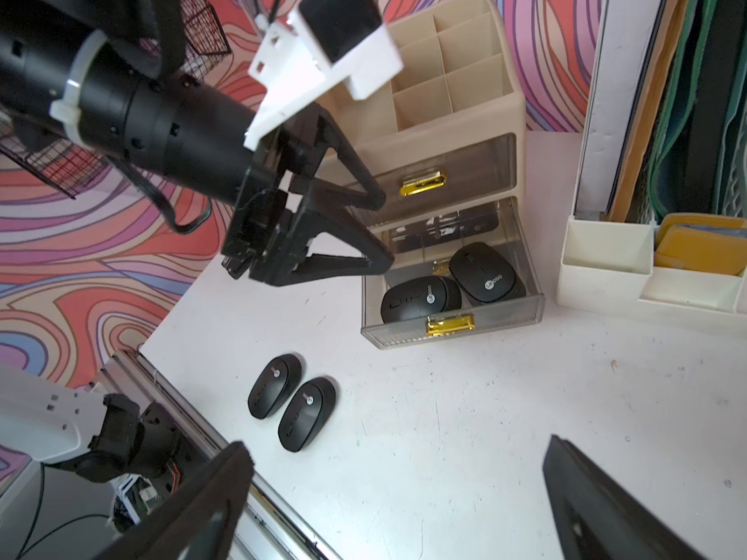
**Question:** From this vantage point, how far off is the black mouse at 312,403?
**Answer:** About 17.5 inches from the camera.

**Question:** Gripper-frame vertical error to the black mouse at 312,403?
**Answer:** Shift 10.1 inches down.

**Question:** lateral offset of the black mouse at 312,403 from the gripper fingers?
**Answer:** 5.1 inches left.

